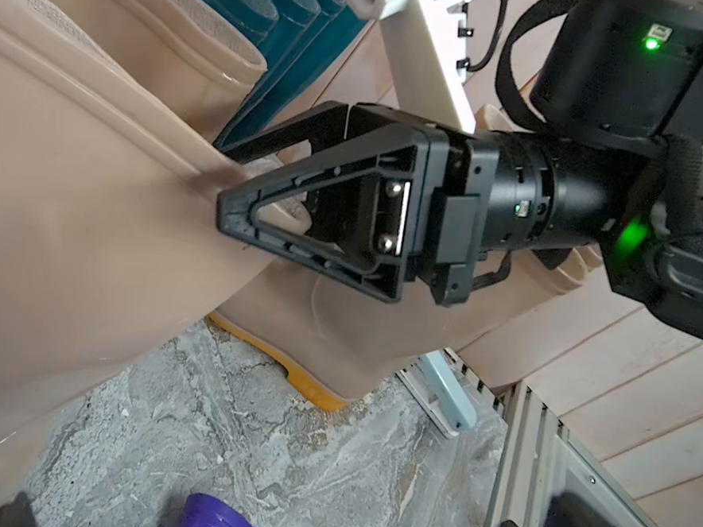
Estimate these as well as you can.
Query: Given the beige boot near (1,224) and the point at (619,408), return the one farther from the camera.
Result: the point at (619,408)
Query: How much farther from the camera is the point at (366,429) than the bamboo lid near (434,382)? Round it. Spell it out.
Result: not in view
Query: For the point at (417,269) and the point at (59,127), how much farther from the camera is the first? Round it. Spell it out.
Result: two inches
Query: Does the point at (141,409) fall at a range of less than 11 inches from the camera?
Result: no
